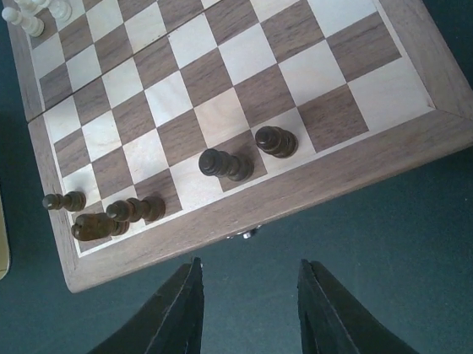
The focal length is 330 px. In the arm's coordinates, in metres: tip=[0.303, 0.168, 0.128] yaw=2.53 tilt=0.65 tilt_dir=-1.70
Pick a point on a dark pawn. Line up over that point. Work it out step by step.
Dark pawn: pixel (279, 142)
Spot straight below the gripper: (312, 237)
Offset right in the image ≈ -0.006 m
Offset up in the image ≈ 0.051 m
Image right, in the arm's axes = (cos(yaw), sin(yaw)) = (cos(2.53), sin(2.53)) = (-0.819, 0.574)
Image up, in the arm's axes = (-sin(yaw), cos(yaw)) = (-0.574, -0.819)
Move = offset right · image right + offset up · image up = -0.006 · (-0.819, 0.574) + 0.051 · (-0.574, -0.819) = (-0.024, -0.045) m
Target = tip + move = (0.303, 0.168) + (-0.024, -0.045) = (0.279, 0.123) m
Distance to move = √((-0.024)² + (-0.045)²) = 0.051 m
Lined up before the move (within 0.02 m)? 0.051 ≥ 0.02, so no
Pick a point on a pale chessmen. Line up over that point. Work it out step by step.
Pale chessmen: pixel (30, 24)
Spot straight below the gripper: (312, 237)
Offset right in the image ≈ -0.217 m
Offset up in the image ≈ 0.167 m
Image right, in the arm's axes = (cos(yaw), sin(yaw)) = (cos(2.53), sin(2.53)) = (-0.819, 0.574)
Image up, in the arm's axes = (-sin(yaw), cos(yaw)) = (-0.574, -0.819)
Move = offset right · image right + offset up · image up = -0.217 · (-0.819, 0.574) + 0.167 · (-0.574, -0.819) = (0.082, -0.261) m
Target = tip + move = (0.303, 0.168) + (0.082, -0.261) = (0.385, -0.093) m
Distance to move = √(0.082² + (-0.261)²) = 0.274 m
Lined up before the move (within 0.02 m)? 0.274 ≥ 0.02, so no
